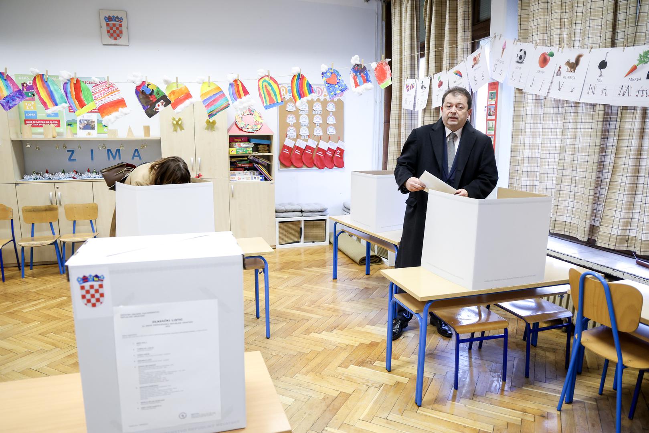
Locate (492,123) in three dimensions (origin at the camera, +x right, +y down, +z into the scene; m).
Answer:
(1.55, -0.86, 4.04)

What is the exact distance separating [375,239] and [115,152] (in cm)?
349

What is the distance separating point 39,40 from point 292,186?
11.2ft

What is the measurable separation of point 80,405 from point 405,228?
7.89 ft

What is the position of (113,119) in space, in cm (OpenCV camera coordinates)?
(-189, -87, 392)

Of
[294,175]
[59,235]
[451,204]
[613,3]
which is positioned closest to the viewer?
[451,204]

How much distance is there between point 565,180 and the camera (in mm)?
3264

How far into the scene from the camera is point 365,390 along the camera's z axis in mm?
2551

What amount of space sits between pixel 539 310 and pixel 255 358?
2.10 m

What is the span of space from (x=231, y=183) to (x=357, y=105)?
7.06ft

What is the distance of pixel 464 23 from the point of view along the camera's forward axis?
4.23 meters

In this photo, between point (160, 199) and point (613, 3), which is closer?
point (160, 199)

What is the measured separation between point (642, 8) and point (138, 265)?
3.29m

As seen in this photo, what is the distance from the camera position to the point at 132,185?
190 cm

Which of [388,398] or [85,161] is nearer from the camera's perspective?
[388,398]

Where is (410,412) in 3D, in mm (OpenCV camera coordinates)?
(463, 1052, 2350)

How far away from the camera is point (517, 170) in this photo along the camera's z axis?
144 inches

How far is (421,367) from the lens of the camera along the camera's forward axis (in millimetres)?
2357

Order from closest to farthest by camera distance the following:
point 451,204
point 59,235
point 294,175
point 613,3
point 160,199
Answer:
point 160,199 → point 451,204 → point 613,3 → point 59,235 → point 294,175

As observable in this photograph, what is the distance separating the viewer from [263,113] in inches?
228

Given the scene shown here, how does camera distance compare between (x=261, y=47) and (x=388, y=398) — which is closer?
(x=388, y=398)

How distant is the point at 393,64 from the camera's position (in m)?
5.36

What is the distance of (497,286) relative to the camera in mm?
2301
